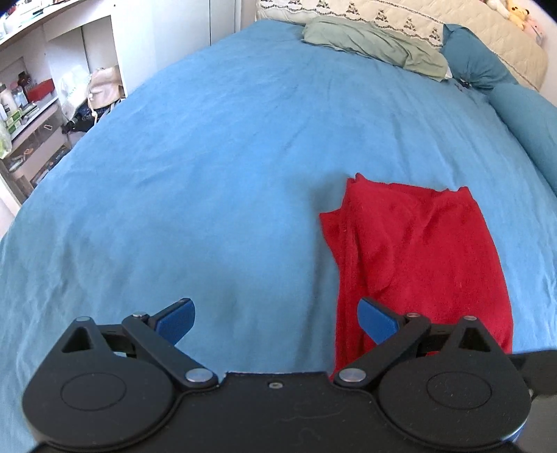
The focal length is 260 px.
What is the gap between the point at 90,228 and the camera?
0.805 ft

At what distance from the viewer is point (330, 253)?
0.863 ft

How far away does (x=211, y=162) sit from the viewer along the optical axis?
0.319 m

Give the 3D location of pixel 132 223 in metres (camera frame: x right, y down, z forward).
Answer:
(-0.162, -0.024, 0.256)

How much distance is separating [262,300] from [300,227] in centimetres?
9.2

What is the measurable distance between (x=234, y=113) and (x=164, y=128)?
12.1cm

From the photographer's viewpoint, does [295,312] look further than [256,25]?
No

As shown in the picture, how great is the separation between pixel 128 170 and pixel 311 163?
252 millimetres

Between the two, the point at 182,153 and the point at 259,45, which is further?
the point at 259,45

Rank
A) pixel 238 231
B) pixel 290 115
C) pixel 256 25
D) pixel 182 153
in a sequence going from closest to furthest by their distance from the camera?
pixel 238 231
pixel 182 153
pixel 290 115
pixel 256 25

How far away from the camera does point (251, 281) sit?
23.7 cm

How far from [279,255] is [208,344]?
10.9 cm

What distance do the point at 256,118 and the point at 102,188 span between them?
0.262 m

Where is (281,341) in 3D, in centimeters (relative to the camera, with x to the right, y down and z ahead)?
(0.3, 8.2, 20.9)

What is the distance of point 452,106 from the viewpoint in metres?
0.596

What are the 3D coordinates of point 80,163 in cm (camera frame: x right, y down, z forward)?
(-29.6, -12.1, 29.3)

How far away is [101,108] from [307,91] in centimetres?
68.3

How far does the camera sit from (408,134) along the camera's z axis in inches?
16.84

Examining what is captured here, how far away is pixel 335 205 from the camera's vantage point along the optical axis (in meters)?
0.301

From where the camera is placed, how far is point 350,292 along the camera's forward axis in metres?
0.227

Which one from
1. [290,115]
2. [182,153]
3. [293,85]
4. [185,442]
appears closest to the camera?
[185,442]

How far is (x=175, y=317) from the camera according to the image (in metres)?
0.114

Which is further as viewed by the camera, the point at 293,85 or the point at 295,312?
the point at 293,85
